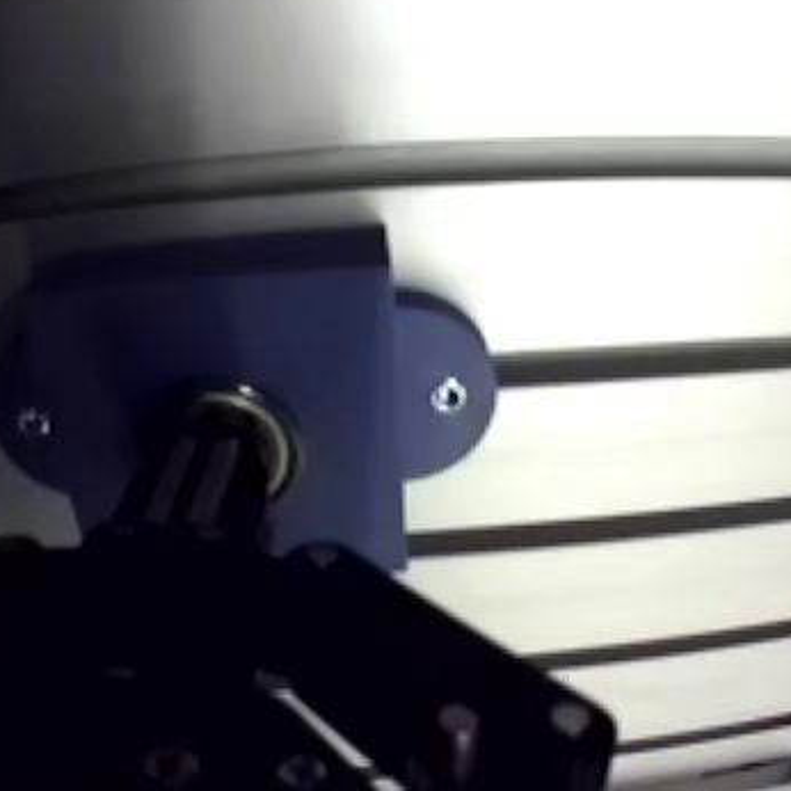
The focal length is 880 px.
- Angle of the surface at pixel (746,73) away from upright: 90 deg
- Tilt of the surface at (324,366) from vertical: 89 deg
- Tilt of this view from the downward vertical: 30 deg
